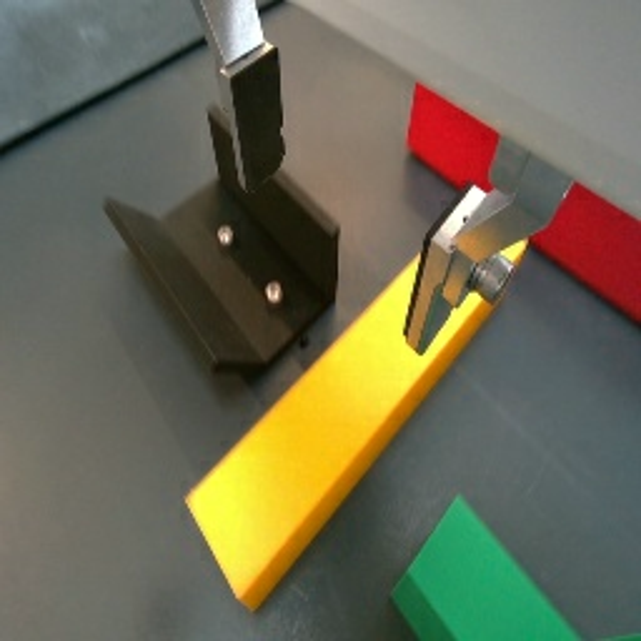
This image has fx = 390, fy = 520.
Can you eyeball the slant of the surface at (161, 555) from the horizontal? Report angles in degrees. 0
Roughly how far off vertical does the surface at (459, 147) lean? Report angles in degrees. 1
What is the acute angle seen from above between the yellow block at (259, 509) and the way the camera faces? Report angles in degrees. 48
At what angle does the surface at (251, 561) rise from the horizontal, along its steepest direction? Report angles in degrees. 1
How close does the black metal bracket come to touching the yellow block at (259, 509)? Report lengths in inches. 1.2
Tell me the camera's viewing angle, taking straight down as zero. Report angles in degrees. 35
